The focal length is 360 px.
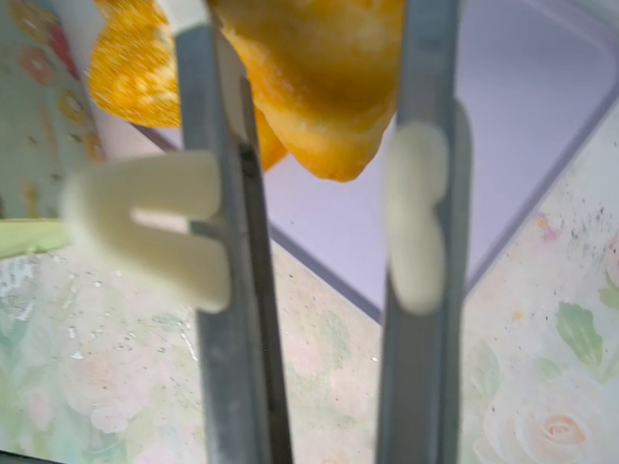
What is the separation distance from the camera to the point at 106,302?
1.302ft

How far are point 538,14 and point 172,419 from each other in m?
0.478

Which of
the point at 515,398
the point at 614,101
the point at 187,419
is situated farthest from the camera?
the point at 187,419

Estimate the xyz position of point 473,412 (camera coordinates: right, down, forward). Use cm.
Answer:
(14.1, 14.5, 30.2)

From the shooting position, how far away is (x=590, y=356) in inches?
10.92

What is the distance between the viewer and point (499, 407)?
297 mm

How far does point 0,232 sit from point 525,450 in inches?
17.97

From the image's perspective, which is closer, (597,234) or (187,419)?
(597,234)

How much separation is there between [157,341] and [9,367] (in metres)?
0.207

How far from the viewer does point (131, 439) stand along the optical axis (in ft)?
1.308

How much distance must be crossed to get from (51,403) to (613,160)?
59.8 centimetres

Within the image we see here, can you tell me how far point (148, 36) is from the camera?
0.271 metres

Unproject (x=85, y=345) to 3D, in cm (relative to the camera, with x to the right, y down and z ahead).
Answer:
(-24.6, 11.8, 40.8)

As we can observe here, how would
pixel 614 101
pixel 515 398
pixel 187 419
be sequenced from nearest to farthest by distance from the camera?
1. pixel 614 101
2. pixel 515 398
3. pixel 187 419

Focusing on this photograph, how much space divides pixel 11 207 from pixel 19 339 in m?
0.230

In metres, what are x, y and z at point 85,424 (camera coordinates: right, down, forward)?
(-0.252, 0.203, 0.414)

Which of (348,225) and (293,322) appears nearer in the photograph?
(348,225)

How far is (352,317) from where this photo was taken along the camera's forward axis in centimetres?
32.6

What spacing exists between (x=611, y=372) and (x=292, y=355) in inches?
10.34

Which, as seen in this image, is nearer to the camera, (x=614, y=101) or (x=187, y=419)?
(x=614, y=101)

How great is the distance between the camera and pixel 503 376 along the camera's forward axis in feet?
0.968

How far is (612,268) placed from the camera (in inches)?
10.66

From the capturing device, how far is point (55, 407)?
0.424 metres
